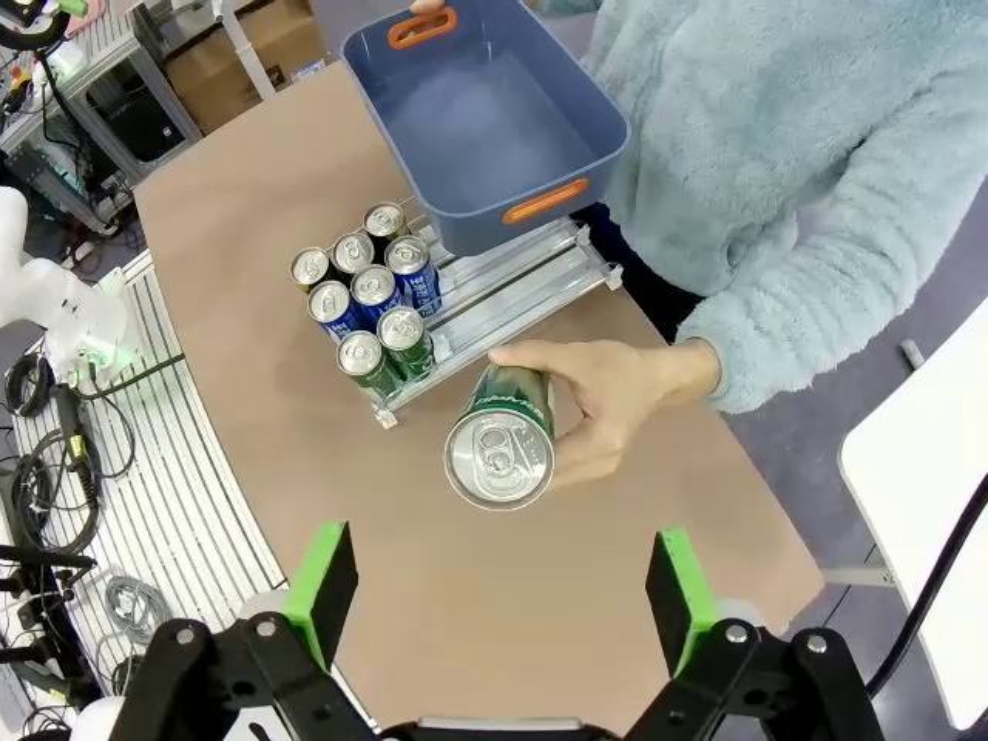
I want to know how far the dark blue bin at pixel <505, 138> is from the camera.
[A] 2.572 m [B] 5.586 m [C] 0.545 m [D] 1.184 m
[C] 0.545 m
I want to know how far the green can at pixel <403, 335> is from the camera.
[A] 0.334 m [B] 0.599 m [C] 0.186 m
[B] 0.599 m
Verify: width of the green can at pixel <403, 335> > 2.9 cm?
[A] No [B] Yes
[B] Yes
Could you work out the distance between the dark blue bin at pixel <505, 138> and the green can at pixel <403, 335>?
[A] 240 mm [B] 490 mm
[A] 240 mm
